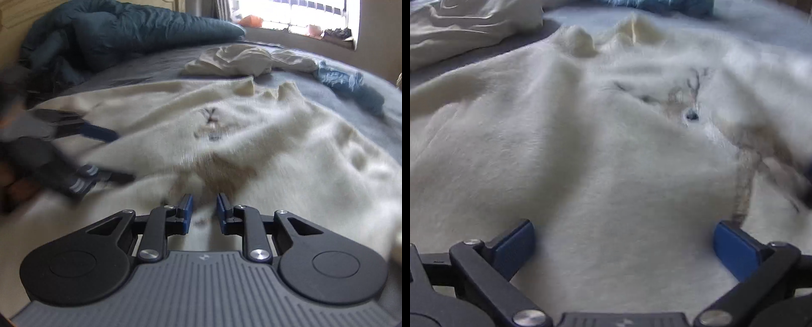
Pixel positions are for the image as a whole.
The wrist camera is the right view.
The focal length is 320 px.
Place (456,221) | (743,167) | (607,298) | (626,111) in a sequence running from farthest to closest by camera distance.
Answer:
(626,111)
(743,167)
(456,221)
(607,298)

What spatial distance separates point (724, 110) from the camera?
0.735 ft

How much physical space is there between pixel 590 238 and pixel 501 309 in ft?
0.240

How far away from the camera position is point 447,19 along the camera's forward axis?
41.1 cm

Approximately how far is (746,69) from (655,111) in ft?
0.502

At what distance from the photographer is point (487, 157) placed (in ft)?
0.601

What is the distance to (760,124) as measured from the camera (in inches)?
8.19

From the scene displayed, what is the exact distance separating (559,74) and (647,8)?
39.3 cm

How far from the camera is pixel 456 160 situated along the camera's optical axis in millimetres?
180

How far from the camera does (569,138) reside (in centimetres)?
19.8

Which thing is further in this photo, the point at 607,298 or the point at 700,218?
the point at 700,218

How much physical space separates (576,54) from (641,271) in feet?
0.854

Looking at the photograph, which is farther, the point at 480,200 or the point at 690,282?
the point at 480,200

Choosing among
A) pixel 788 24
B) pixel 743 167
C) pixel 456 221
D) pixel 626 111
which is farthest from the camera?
pixel 788 24

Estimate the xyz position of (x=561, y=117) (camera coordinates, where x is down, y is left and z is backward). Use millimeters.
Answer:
(-32, 35, -216)

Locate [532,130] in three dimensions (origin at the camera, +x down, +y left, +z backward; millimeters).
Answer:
(-22, 52, -205)

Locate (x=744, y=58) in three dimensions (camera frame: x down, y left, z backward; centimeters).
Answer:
(-12.0, -15.3, -32.6)

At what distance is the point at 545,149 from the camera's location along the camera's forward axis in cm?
18.8

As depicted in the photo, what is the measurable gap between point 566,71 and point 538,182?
0.144m

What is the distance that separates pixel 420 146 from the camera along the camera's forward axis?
0.190 metres

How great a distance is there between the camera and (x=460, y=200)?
15.5 cm

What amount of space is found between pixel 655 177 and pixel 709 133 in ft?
0.201

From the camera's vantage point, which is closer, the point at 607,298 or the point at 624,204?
the point at 607,298
